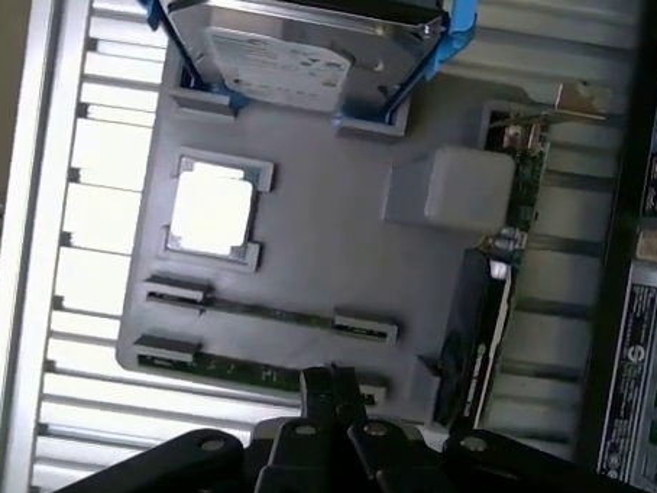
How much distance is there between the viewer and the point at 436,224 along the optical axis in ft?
0.684

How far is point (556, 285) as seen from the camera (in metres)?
0.355

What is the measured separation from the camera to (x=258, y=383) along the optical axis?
0.324 m

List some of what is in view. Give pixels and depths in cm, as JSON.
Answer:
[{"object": "silver hard drive", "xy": [285, 46], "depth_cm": 21.9}, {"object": "small square chip", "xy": [214, 213], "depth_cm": 32.0}, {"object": "ram", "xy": [233, 369], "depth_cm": 32.8}]

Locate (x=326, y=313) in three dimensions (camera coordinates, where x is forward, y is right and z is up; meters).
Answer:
(0.341, -0.002, -0.039)

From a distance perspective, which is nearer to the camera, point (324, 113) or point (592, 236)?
point (324, 113)

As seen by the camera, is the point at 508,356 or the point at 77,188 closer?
the point at 77,188

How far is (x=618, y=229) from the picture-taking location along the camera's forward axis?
34.2 cm

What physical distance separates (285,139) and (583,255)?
19.2cm

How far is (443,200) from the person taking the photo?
0.204 m

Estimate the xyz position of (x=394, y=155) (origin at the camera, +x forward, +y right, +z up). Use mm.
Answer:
(338, 38, 54)

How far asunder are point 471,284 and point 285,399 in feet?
0.434

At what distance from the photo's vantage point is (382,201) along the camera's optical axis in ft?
1.115

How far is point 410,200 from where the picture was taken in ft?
0.837

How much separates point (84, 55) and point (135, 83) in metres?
0.036

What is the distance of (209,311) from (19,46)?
1.048 m

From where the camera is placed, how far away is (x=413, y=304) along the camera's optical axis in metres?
0.344
